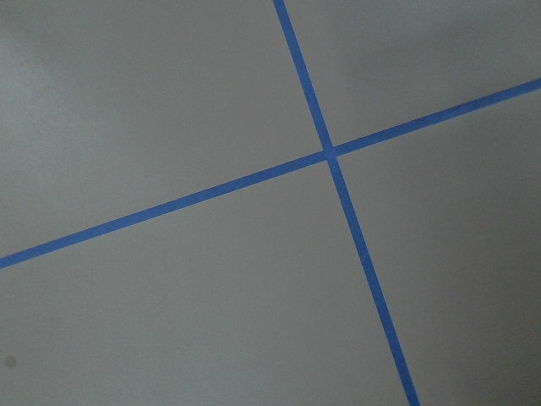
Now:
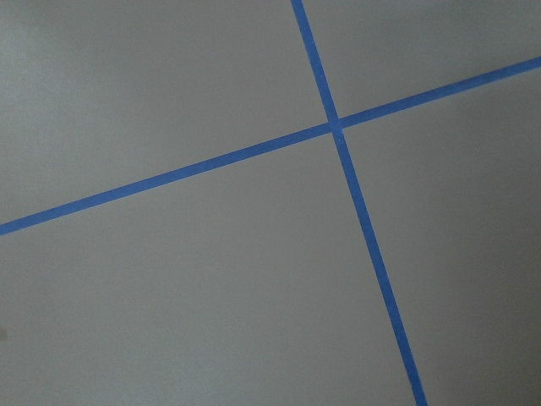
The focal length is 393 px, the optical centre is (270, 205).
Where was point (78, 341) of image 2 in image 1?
[85, 367]
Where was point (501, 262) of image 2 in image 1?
[495, 282]
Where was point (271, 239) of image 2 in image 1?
[271, 264]
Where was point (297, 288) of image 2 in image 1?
[297, 312]
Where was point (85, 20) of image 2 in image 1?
[88, 57]
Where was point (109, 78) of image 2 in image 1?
[112, 112]
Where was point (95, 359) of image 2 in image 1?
[101, 385]
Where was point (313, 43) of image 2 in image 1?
[307, 75]
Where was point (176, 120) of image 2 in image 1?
[177, 151]
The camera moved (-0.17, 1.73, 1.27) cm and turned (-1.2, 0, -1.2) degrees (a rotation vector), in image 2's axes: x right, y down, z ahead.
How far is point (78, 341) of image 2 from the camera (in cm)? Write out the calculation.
Match in image 1: (85, 367)
Lens distortion: small
Without the rotation = (85, 367) rotated by (1.2, 0, 1.2) degrees = (83, 354)
Shift in y = 354 - 341 = 13 px
Pixels from centre = 354 - 205 = 149 px
Depth = (focal length * move down - pixels from centre * move ahead) / shift = (393 * 1.73 - 149 * 1.27) / 13 = (679.89 - 189.23) / 13 = 490.66 / 13 = 37.7 cm
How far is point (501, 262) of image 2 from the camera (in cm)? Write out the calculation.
Match in image 1: (495, 282)
Lens distortion: small
Without the rotation = (495, 282) rotated by (1.2, 0, 1.2) degrees = (493, 278)
Shift in y = 278 - 262 = 16 px
Pixels from centre = 278 - 205 = 73 px
Depth = (focal length * move down - pixels from centre * move ahead) / shift = (393 * 1.73 - 73 * 1.27) / 16 = (679.89 - 92.71) / 16 = 587.18 / 16 = 36.7 cm
